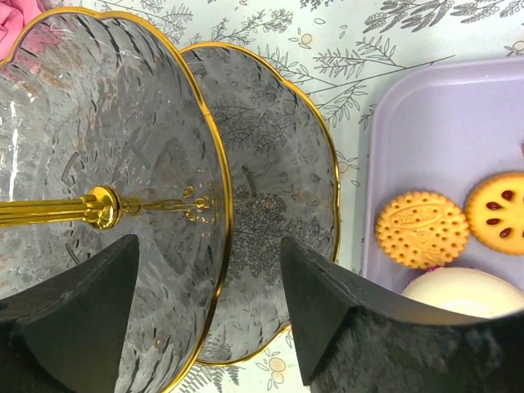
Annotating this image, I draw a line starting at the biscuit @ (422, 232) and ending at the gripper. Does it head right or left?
left
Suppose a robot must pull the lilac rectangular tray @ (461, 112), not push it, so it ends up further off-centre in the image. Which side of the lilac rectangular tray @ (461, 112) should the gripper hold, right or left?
right
